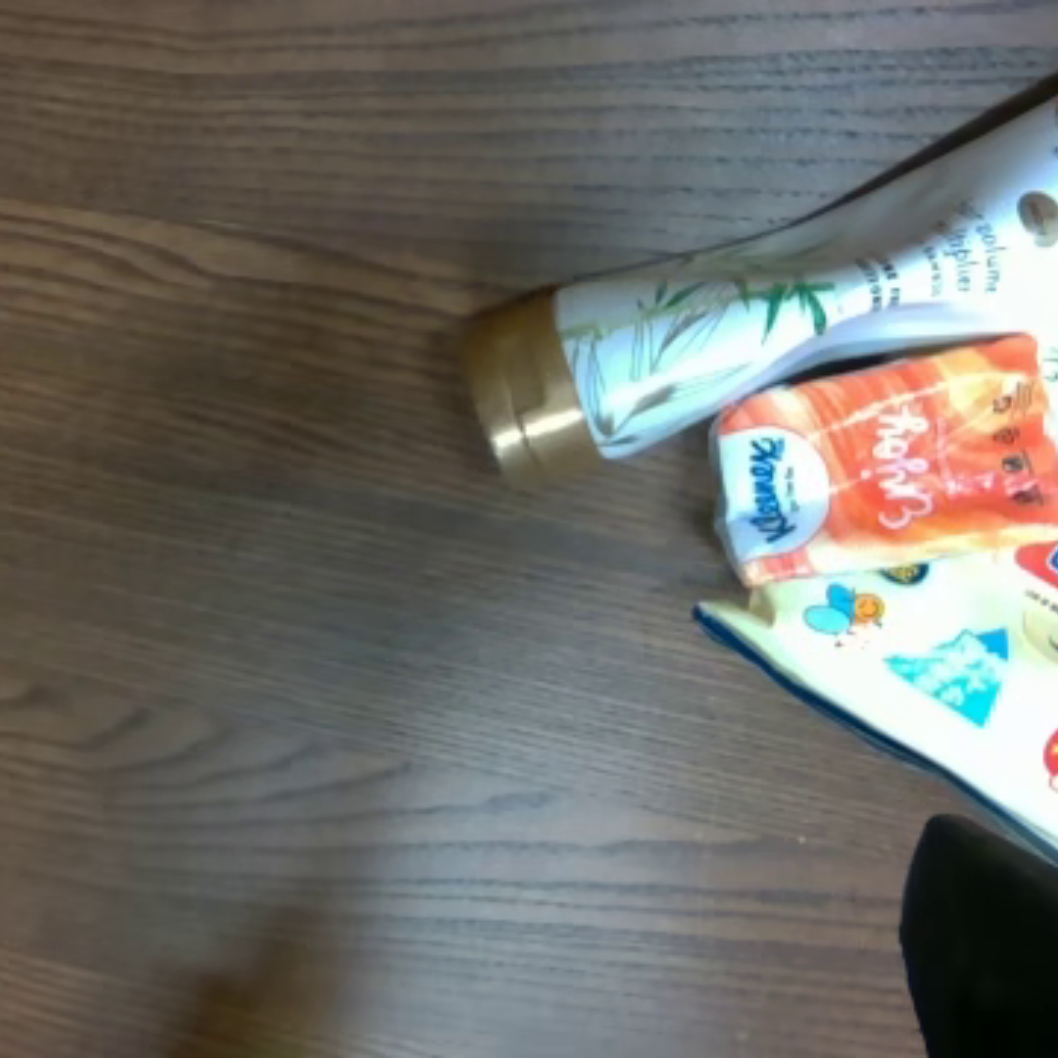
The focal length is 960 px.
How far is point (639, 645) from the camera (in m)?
0.30
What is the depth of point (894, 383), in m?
0.23
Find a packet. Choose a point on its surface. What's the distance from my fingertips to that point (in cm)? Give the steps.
Where the fingertips would meet: at (378, 869), depth ≈ 9.5 cm
Packet: at (891, 465), depth ≈ 23.3 cm
Forward = object depth - fingertip depth = 23.3 - 9.5 = 13.8 cm
Right of the fingertips ≈ 12.5 cm
Down from the fingertips ≈ -5.0 cm
Total distance = √(forward² + right² + down²) = √(13.8² + 12.5² + (-5.0)²) = 19.3 cm
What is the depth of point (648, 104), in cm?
25.4
